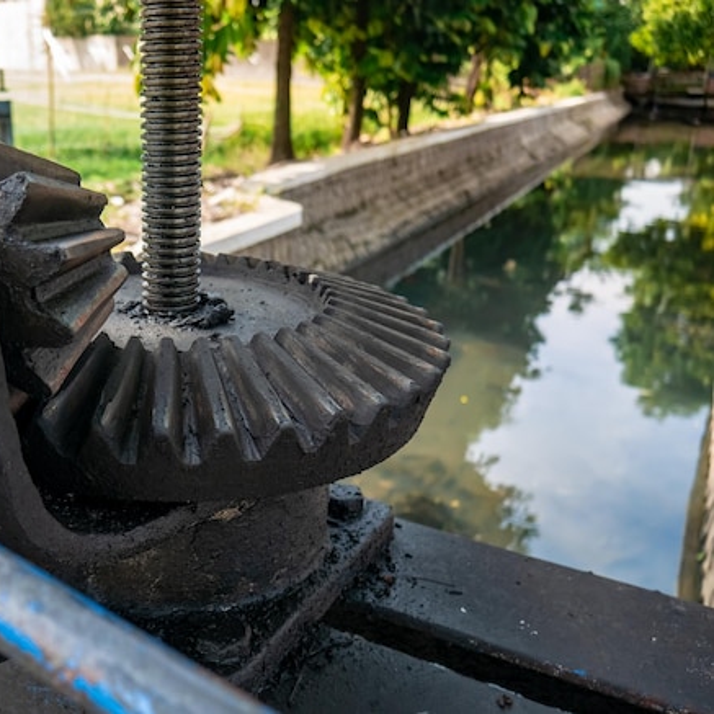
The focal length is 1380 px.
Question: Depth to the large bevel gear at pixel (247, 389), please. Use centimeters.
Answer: I'd estimate 113.9cm.

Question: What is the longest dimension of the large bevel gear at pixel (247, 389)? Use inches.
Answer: About 13.4in.

